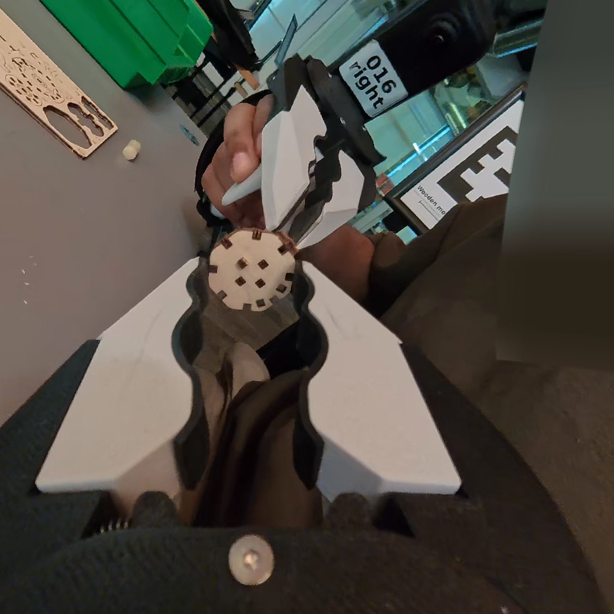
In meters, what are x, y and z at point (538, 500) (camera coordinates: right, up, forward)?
(0.036, -0.031, 0.067)

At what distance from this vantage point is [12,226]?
14.9 cm

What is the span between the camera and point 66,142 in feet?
0.715

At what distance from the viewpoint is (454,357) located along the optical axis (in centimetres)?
24.8

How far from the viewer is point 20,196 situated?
0.533ft

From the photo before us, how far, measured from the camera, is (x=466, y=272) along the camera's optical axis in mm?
300

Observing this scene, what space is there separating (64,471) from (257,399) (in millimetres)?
229

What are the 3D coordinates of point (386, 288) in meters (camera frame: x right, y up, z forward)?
(0.076, 0.020, 0.403)

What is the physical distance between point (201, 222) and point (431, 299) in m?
0.204

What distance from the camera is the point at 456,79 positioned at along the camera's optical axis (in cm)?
496.4

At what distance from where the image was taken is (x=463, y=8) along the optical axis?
20.4 cm

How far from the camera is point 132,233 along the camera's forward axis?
0.227 meters

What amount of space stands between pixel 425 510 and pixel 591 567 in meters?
0.137

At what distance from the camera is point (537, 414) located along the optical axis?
7.89 inches

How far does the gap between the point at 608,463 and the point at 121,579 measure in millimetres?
196

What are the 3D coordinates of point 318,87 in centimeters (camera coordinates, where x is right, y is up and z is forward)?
(0.4, 12.4, 21.5)
